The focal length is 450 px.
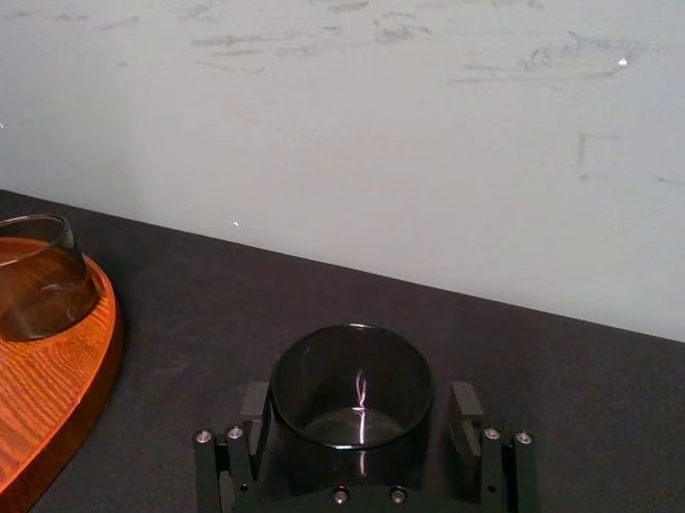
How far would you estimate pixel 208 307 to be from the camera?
32.0cm

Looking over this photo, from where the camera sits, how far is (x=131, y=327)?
0.997ft

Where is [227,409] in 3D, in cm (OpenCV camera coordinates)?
(-6.3, 8.4, 24.0)

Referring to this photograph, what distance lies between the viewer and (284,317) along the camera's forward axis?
307 mm

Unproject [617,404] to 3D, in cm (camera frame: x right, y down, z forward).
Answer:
(14.8, 8.0, 23.5)

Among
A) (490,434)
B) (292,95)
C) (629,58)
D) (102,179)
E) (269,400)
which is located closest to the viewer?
(490,434)

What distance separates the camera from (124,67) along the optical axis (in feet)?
1.188

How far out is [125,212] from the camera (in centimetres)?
45.6

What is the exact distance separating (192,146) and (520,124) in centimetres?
25.7

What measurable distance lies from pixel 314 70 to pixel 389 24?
0.059 m

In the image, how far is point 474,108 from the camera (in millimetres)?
266

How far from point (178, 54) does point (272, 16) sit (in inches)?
3.52

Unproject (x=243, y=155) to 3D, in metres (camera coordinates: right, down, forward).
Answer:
(-0.079, -0.081, 0.355)

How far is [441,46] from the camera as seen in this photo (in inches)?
10.10

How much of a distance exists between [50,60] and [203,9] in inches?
7.27

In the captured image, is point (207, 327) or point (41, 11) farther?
point (41, 11)

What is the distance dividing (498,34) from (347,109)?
4.06 inches

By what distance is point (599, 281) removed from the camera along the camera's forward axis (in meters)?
0.286

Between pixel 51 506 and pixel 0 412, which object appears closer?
pixel 51 506

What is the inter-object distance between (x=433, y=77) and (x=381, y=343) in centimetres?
16.5

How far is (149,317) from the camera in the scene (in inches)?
12.32

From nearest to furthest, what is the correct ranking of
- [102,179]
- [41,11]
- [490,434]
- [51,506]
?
1. [490,434]
2. [51,506]
3. [41,11]
4. [102,179]

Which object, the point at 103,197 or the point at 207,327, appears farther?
the point at 103,197
